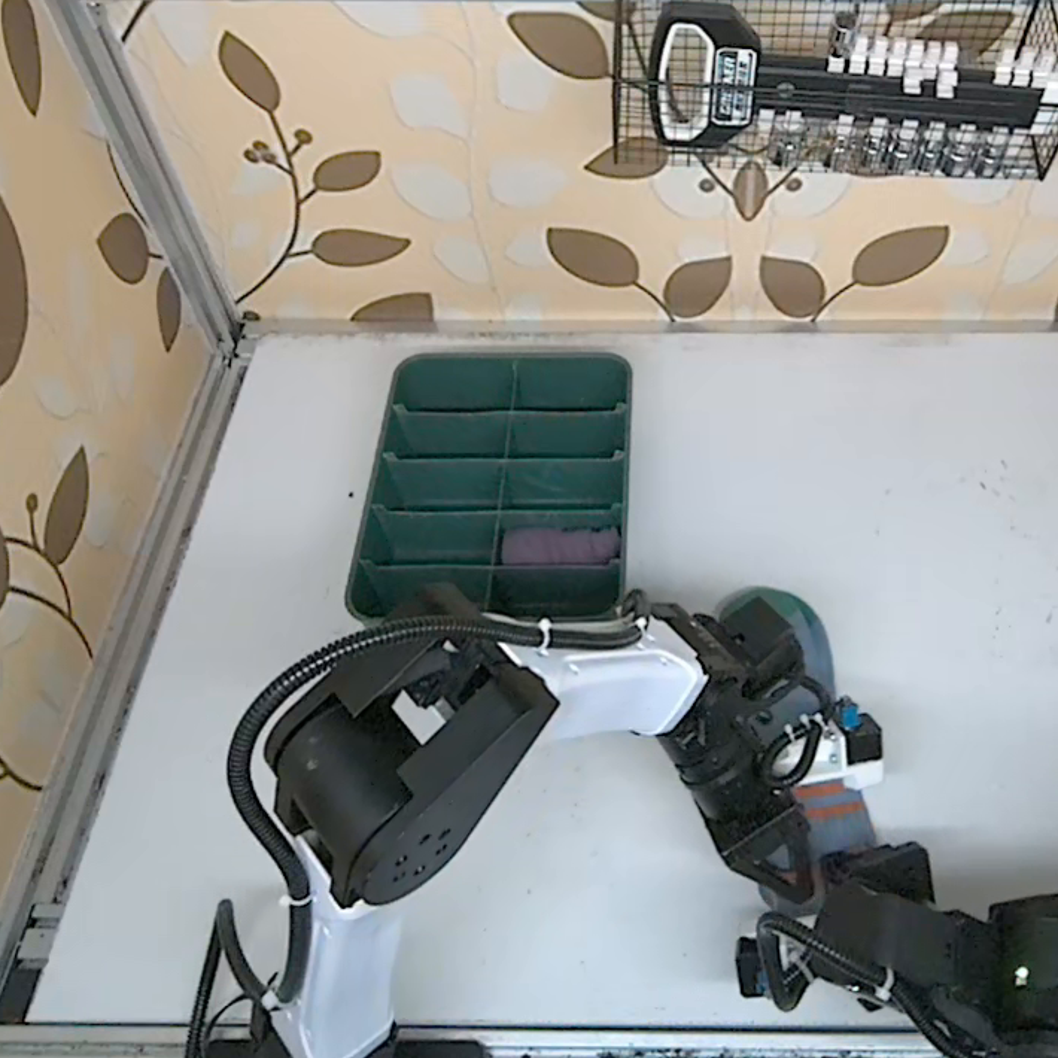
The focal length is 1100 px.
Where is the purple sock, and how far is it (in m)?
(519, 544), 0.980 m
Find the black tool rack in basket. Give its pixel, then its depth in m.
(859, 103), 0.846 m
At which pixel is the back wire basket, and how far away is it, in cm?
(829, 48), 82.1 cm
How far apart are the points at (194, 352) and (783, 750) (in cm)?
82.0
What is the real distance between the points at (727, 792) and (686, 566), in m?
0.304
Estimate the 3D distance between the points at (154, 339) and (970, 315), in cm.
89.3
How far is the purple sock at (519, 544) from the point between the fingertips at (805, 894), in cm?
37.7
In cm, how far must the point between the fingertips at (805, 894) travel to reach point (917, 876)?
11.2
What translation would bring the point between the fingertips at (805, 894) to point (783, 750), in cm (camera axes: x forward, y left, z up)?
-3.1, 2.0, 11.9
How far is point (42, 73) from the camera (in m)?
0.938
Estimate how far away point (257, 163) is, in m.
1.099
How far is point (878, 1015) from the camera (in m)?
0.625
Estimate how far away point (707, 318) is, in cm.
125.1
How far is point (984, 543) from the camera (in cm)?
107.9
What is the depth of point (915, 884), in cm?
75.5
